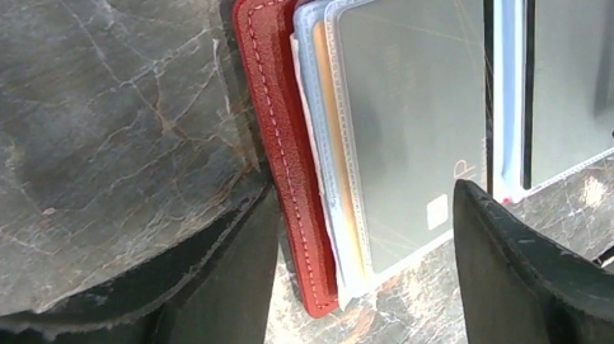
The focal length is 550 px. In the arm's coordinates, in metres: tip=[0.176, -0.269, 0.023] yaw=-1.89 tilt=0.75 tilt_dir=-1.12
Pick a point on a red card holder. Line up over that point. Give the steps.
Red card holder: pixel (262, 6)
Where the gripper would land: (352, 186)
Offset right in the picture ≈ -0.020 m
Offset up in the picture ≈ 0.051 m
Picture right, in the arm's axes = (cos(yaw), sin(yaw)) = (cos(-1.89), sin(-1.89)) = (-0.314, -0.949)
Picture up, in the arm's axes = (-sin(yaw), cos(yaw)) = (0.949, -0.314)
Move = offset right × picture right + offset up × picture up = -0.020 × (-0.314, -0.949) + 0.051 × (0.949, -0.314) = (0.055, 0.003) m
Goal = tip + move = (0.176, -0.269) + (0.055, 0.003) = (0.231, -0.266) m
Length of the move = √(0.055² + 0.003²) = 0.055 m
Lined up already (within 0.02 m)? 0.055 ≥ 0.02, so no
